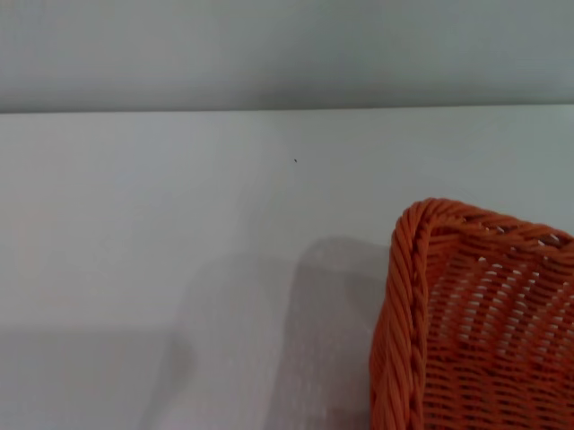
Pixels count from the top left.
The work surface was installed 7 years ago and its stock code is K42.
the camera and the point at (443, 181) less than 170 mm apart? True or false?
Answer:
False
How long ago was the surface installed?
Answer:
7 years ago
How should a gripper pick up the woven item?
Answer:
Pinch its thick rim and lift gently.
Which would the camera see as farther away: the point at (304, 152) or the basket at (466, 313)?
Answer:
point at (304, 152)
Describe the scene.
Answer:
A reddish-orange woven basket sits at the right edge of a plain white surface, partly out of view. Soft shadows fall across the surface, and a pale grey band runs along the back.
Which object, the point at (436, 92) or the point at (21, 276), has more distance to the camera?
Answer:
point at (436, 92)
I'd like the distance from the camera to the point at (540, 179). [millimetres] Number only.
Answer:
440
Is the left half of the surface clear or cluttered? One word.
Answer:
Clear
